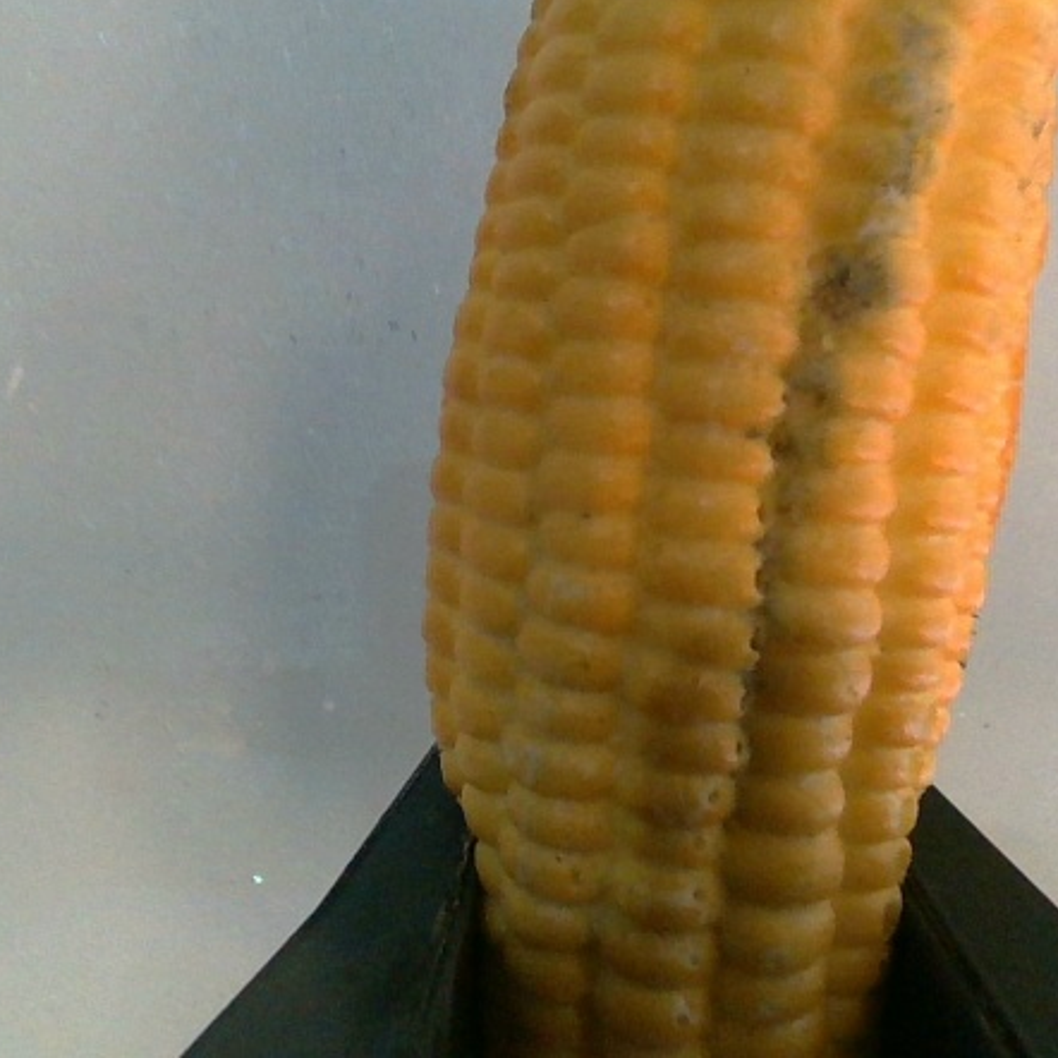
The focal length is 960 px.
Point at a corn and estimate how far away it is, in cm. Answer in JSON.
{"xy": [736, 357], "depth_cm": 6.0}
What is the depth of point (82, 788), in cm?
15.5
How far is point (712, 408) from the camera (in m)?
0.060
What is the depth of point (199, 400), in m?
0.150
